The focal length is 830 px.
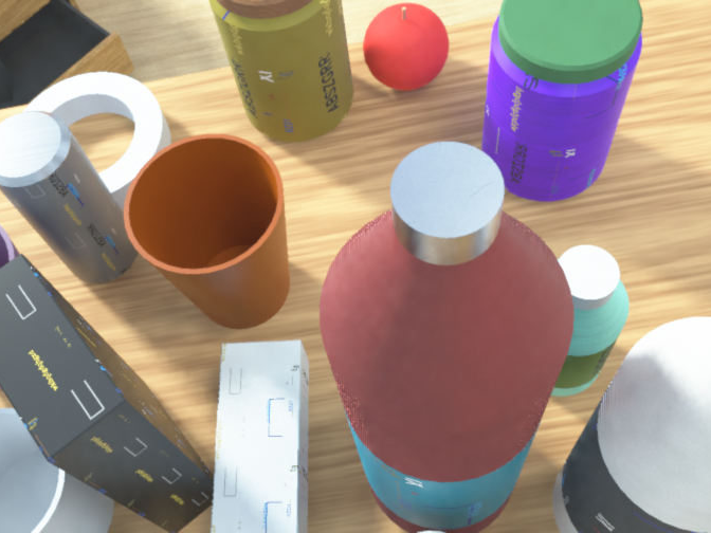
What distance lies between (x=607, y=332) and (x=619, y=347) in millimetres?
93

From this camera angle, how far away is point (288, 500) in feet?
1.506

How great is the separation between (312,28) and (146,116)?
162 mm

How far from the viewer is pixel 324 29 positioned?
52.3 cm

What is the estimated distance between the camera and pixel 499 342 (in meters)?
0.256

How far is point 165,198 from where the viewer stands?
1.653ft

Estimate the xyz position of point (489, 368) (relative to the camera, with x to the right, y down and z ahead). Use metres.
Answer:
(0.041, 0.032, 0.260)

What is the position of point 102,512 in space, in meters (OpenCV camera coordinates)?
(-0.149, 0.145, 0.486)

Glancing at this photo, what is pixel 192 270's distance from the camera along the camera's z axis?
446 millimetres

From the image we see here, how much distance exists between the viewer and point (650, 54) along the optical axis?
2.040ft

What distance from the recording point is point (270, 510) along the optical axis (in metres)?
0.458

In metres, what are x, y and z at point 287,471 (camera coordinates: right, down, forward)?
(-0.038, 0.115, 0.467)

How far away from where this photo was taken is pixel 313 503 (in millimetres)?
496

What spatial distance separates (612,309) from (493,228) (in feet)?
0.757

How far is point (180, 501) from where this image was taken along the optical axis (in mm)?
460

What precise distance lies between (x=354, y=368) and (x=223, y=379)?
0.234 metres
